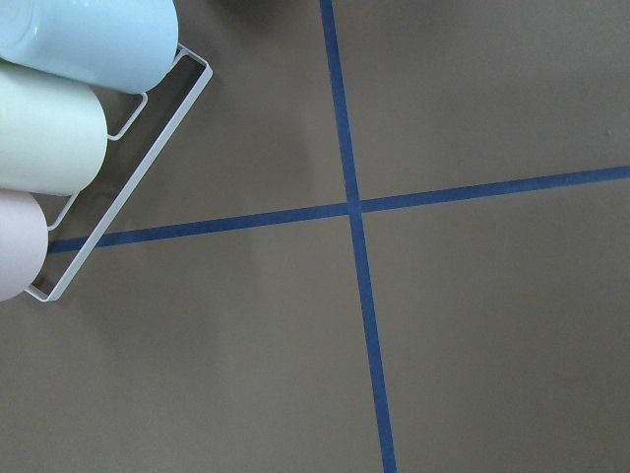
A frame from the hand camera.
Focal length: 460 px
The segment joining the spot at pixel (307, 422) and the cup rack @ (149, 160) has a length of 240 mm.
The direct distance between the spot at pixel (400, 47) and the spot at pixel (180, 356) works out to 300 mm.
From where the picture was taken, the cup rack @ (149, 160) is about 365 mm away.
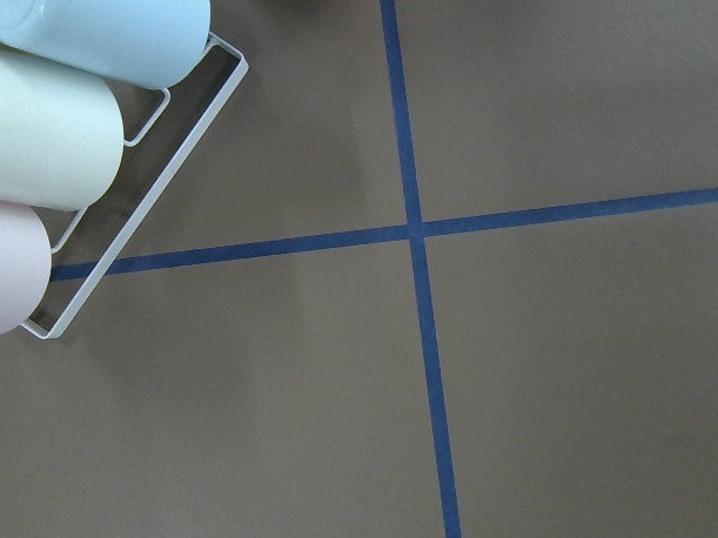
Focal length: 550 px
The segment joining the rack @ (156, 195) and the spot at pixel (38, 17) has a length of 154 mm.
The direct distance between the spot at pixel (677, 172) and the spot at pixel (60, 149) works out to 361 mm.
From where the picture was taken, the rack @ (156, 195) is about 365 mm away.
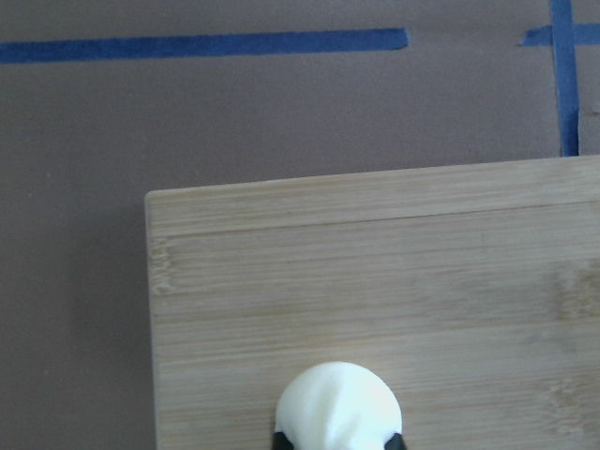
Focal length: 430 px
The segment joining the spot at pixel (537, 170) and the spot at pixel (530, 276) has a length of 44 mm.
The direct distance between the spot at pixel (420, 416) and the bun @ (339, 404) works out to 44 mm.
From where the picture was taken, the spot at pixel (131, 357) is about 185 mm away.
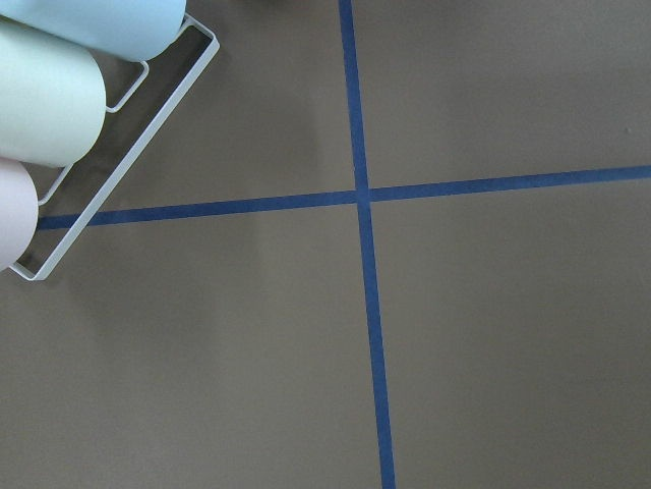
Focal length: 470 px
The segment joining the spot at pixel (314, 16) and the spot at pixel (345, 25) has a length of 24 mm.
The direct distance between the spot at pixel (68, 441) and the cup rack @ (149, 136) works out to 234 mm.
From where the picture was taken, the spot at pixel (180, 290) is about 353 mm away.
